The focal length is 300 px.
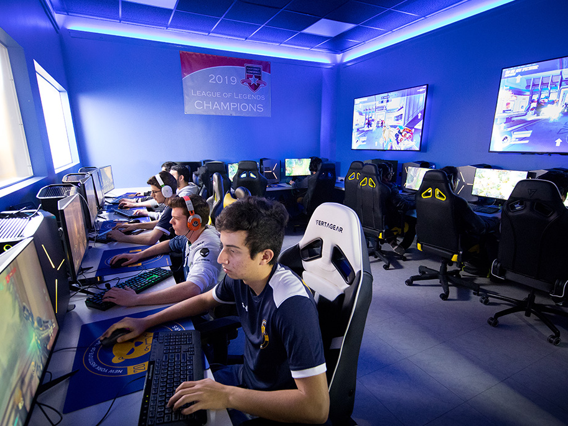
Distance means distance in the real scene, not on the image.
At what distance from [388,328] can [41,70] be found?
4062mm

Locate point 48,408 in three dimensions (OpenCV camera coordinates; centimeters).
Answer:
(-67, 56, 86)

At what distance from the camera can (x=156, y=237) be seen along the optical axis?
7.63ft

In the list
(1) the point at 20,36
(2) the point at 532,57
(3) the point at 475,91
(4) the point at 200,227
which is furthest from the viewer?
(3) the point at 475,91

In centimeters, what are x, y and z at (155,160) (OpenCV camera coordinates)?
(-223, -91, 521)

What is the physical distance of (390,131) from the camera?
515cm

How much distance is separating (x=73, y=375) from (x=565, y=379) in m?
2.67

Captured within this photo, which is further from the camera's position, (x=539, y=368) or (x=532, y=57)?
(x=532, y=57)

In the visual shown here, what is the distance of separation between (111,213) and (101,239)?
1217 millimetres

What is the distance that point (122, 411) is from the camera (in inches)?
33.8

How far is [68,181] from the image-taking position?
247 centimetres

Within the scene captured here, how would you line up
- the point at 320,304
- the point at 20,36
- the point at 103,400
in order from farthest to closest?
the point at 20,36 → the point at 320,304 → the point at 103,400

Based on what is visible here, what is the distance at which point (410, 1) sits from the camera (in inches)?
146

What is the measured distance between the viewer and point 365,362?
204cm

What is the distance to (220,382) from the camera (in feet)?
3.99

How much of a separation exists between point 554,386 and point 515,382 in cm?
22

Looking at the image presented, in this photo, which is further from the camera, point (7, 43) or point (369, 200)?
point (369, 200)

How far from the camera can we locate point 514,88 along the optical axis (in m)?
3.49

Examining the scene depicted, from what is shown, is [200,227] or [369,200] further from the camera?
[369,200]

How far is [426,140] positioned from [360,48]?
92.9 inches

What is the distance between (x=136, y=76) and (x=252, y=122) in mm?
2068

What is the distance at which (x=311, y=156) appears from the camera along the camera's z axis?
6.60 metres

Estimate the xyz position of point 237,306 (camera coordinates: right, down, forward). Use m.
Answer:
(-0.19, 0.38, 1.22)
